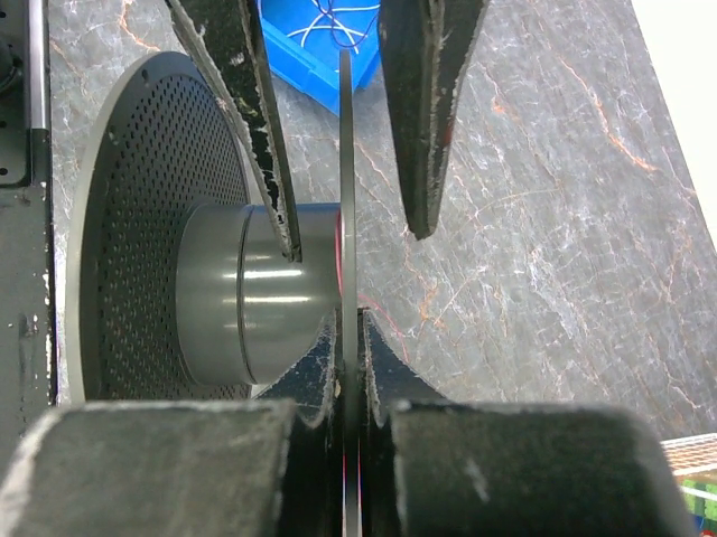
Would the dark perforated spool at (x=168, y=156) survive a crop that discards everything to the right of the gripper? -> Yes
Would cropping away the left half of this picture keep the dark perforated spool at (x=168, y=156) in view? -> No
